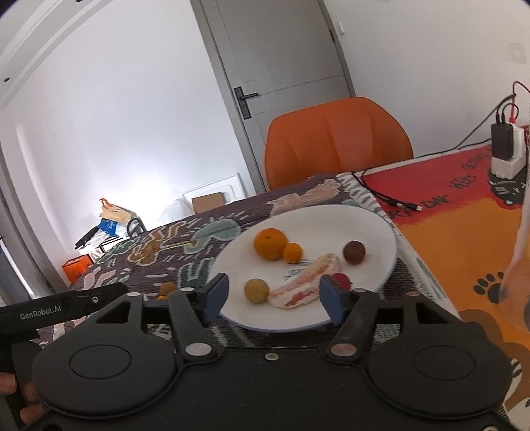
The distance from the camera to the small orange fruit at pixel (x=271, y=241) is 0.305 meters.
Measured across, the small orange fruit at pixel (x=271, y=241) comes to 0.039 meters.
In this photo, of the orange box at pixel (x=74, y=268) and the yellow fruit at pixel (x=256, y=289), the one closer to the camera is the yellow fruit.
